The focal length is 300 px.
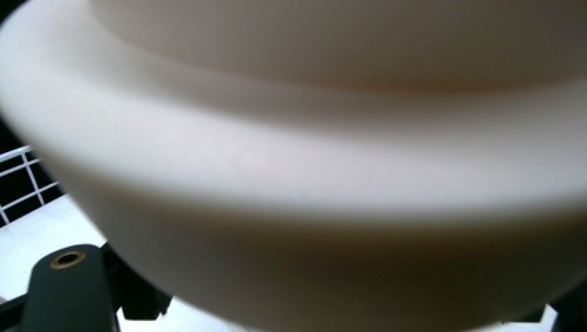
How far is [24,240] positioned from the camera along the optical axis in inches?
8.53

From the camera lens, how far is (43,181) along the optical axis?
0.815 ft

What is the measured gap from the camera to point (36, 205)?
24.6 cm

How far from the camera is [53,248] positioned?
21.2 centimetres

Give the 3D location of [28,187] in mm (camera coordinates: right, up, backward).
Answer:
(-213, -18, -240)

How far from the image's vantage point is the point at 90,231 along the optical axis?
228 mm

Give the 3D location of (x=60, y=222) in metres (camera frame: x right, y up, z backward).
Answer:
(-0.183, -0.044, -0.235)

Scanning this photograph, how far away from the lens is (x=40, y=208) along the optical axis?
0.248 metres

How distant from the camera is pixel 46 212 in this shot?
24.4 centimetres

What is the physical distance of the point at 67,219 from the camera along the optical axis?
9.38 inches

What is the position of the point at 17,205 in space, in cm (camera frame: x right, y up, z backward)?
(-21.7, -3.1, -23.6)

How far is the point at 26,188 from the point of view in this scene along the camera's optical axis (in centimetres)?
24.0
